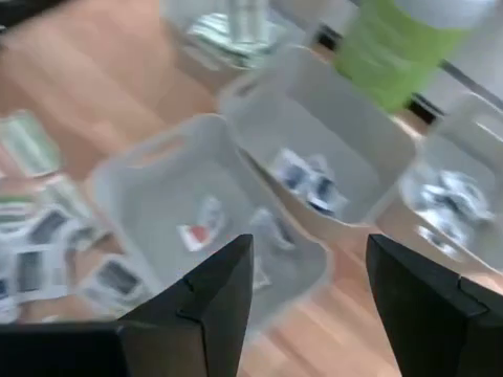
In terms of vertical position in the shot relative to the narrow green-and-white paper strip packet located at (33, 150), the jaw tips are further down.
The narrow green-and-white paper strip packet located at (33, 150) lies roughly 380 millimeters from the fingertips.
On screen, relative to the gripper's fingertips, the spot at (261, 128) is higher.
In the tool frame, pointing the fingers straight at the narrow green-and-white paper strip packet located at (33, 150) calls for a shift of 280 millimeters left and 33 millimeters down.
